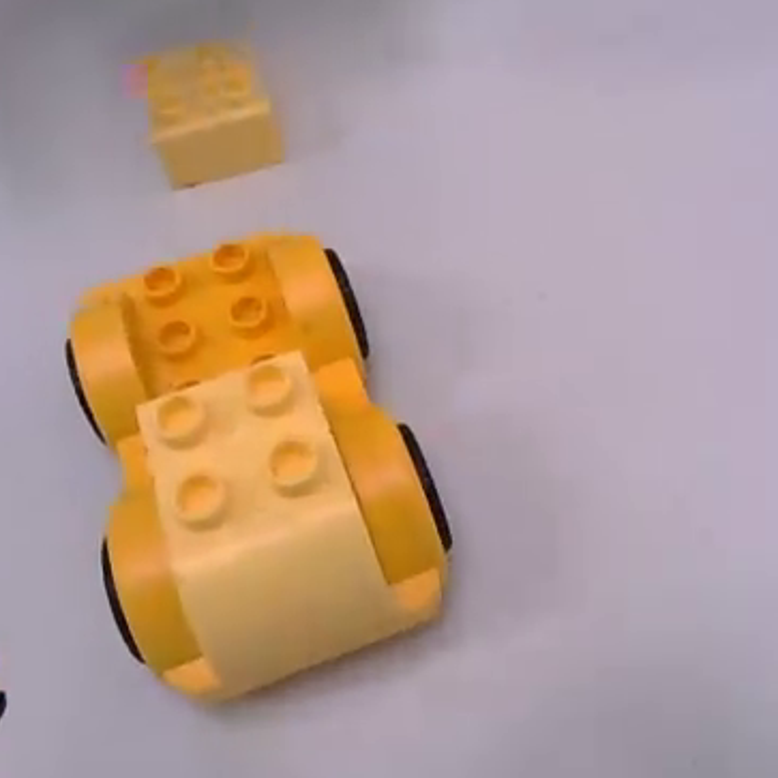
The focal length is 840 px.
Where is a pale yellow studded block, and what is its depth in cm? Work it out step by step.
Pixel: (213, 129)
Opposite edges: (193, 47), (225, 176)
Size in pixels = √((225 - 193)² + (176 - 47)²) = 133 px
True size ≈ 3.8 cm
Depth = focal length × true size / size in pixels = 840 × 3.8 / 133 = 24.0 cm
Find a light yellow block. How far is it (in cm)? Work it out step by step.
Pixel: (281, 586)
Opposite edges: (195, 387), (304, 666)
Size in pixels = √((304 - 195)² + (666 - 387)²) = 300 px
True size ≈ 5.2 cm
Depth = focal length × true size / size in pixels = 840 × 5.2 / 300 = 14.6 cm
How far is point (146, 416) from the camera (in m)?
0.15
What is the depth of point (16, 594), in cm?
17.4
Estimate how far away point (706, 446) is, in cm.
17.8
